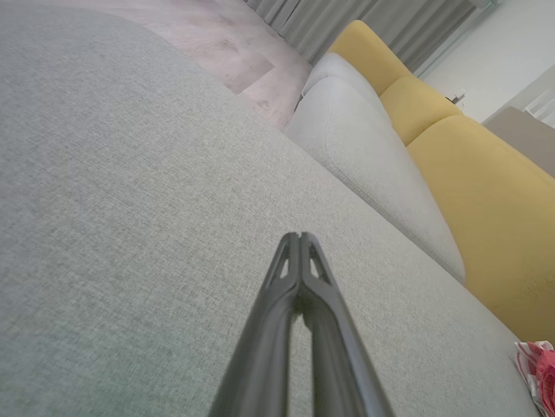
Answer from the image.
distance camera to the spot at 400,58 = 124.9 inches.
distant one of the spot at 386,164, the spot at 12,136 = The spot at 386,164.
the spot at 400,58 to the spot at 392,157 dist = 118.5 inches.
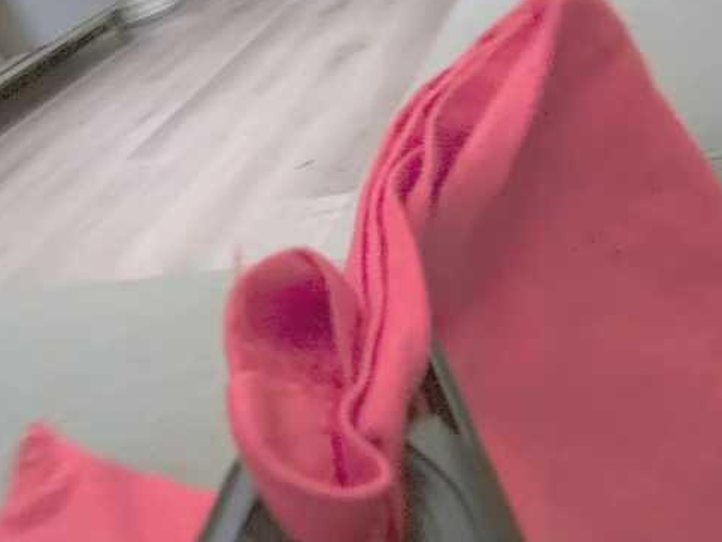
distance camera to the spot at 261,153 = 62.0 inches.
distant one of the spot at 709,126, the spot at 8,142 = The spot at 8,142.
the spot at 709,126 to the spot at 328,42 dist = 69.6 inches.
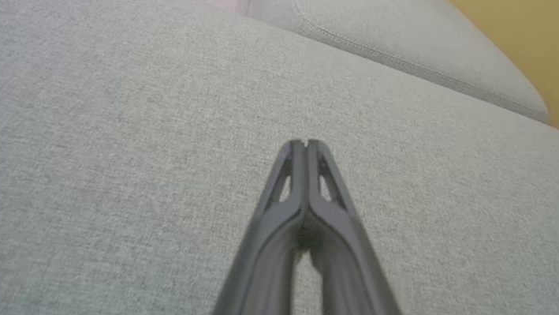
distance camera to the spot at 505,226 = 9.8 inches.
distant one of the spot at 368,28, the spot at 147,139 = The spot at 368,28.
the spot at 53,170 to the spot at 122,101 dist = 2.3 inches.
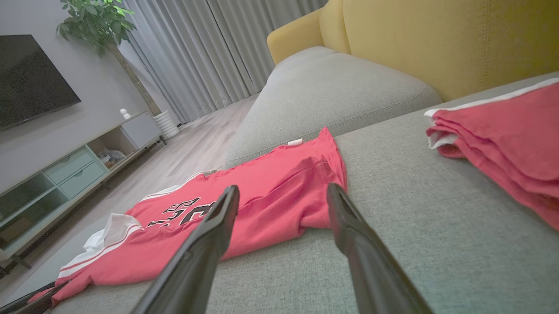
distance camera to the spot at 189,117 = 149.9 inches.
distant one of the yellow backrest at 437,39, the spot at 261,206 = The yellow backrest at 437,39.
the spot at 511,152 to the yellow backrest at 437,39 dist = 17.9 inches.
